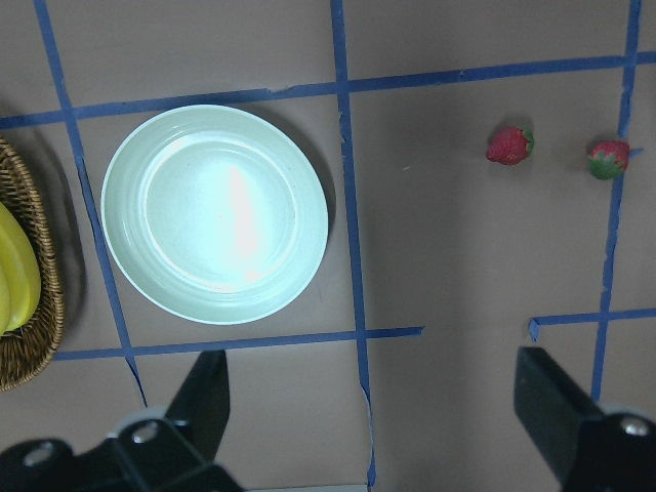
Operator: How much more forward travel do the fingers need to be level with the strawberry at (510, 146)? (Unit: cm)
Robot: 25.0 centimeters
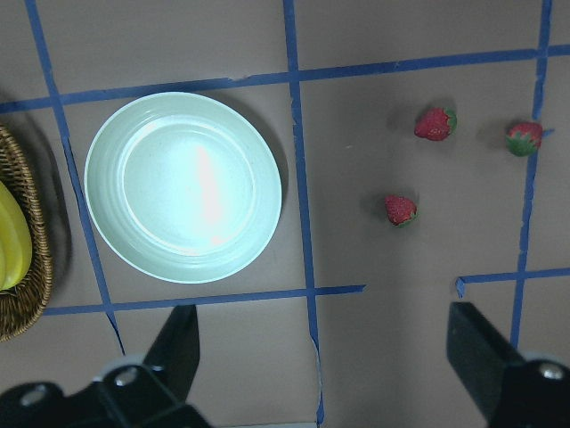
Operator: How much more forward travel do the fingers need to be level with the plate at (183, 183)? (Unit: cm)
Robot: 28.0 centimeters
